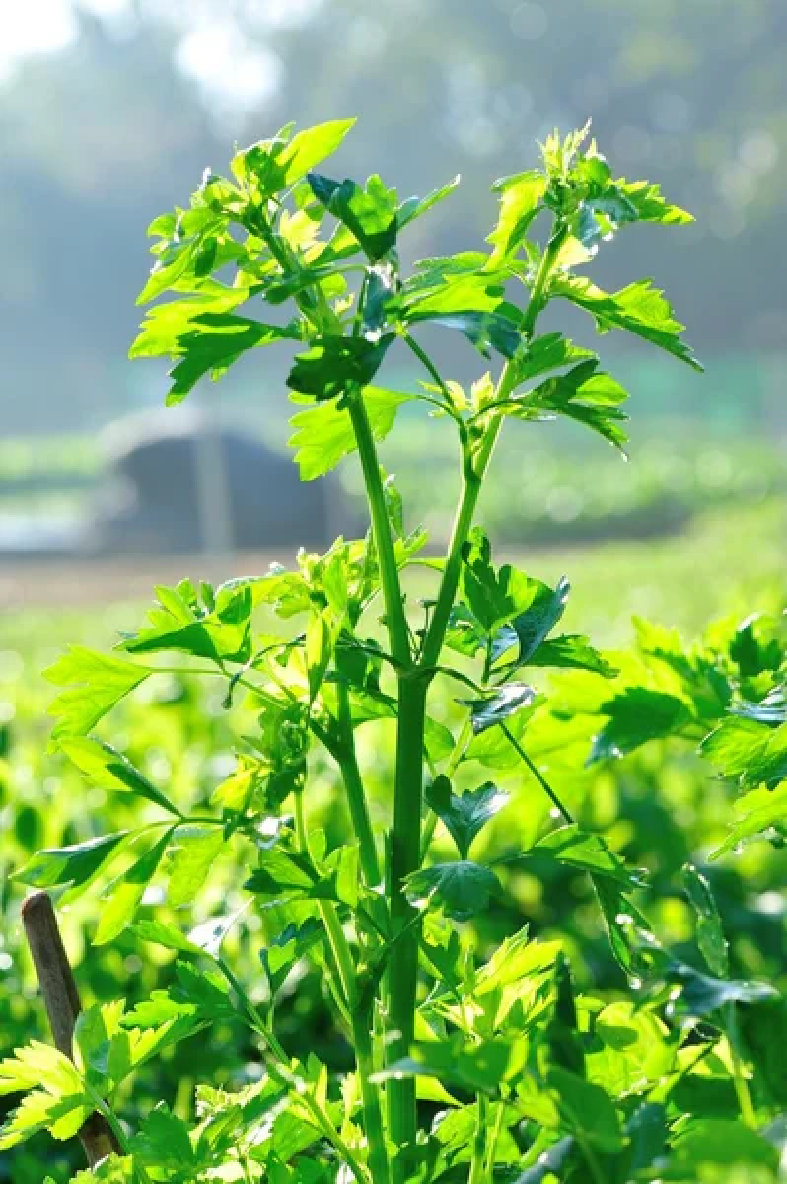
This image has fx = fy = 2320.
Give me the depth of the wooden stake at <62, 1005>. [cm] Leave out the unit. 119.2
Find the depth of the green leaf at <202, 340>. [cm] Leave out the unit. 106.3
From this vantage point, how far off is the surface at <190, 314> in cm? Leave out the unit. 106.2
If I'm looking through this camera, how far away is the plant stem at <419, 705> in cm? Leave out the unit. 106.3
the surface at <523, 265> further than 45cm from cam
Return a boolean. true
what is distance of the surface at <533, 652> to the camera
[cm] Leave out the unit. 107.8
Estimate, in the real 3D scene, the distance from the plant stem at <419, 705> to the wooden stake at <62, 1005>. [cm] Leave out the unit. 27.5
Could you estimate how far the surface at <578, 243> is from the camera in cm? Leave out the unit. 105.9
